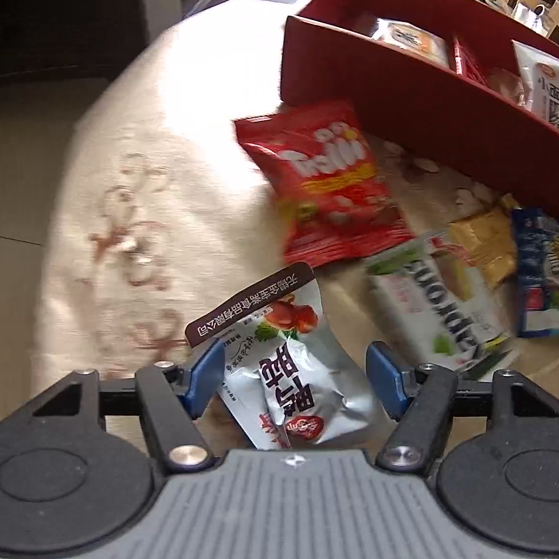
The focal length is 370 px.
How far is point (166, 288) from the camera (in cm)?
17.1
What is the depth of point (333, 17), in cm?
24.0
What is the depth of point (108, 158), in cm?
20.0
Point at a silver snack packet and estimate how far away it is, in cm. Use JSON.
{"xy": [292, 388], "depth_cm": 13.5}
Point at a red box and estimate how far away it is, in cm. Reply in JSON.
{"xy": [406, 98], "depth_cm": 19.1}
